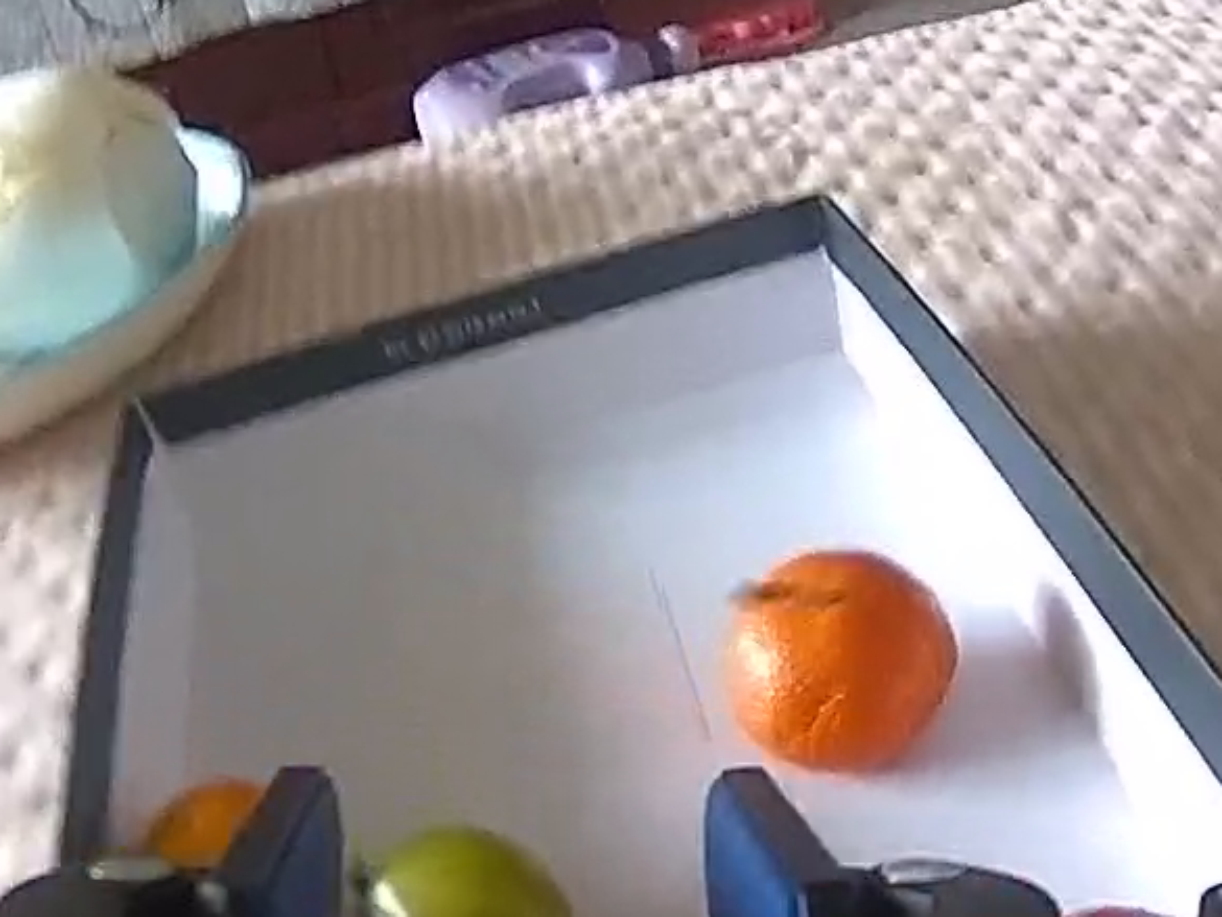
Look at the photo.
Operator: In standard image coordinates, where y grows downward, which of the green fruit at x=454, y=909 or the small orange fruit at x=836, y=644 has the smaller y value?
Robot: the small orange fruit
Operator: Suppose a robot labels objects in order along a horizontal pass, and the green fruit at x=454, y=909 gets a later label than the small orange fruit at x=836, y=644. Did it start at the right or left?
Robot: right
